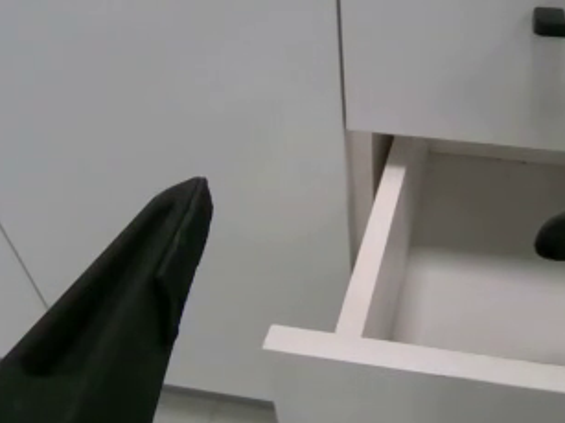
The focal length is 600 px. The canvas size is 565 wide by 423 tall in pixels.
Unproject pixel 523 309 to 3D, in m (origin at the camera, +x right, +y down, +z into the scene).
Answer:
(0.224, 0.092, 0.536)

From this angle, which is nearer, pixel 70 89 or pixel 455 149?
pixel 70 89

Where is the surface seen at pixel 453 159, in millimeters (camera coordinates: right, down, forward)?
(201, -62, 698)

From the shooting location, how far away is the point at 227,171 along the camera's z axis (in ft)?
1.793

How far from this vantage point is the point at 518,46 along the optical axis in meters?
0.398

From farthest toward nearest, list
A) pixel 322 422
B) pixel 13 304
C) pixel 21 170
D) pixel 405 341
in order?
pixel 13 304, pixel 21 170, pixel 405 341, pixel 322 422

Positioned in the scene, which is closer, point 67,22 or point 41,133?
point 67,22

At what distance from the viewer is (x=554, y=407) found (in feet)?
0.981

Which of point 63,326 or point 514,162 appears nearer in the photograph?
point 63,326

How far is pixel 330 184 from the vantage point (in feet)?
1.707

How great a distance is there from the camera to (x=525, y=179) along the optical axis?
65.9cm

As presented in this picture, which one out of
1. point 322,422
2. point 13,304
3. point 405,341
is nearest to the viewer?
point 322,422

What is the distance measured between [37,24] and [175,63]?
109 mm

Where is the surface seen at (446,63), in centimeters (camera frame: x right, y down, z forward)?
(11.6, -10.6, 42.3)

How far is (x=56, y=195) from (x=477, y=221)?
41.9 cm

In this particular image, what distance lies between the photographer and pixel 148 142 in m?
0.553

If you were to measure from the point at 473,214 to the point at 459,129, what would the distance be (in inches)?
8.12

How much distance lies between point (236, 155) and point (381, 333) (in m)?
0.194

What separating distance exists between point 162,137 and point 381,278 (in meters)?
0.229

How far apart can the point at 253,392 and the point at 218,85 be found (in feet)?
1.346

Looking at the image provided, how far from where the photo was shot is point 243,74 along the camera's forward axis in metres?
0.481

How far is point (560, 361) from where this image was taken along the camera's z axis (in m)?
0.490

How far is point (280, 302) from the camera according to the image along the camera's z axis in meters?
0.634
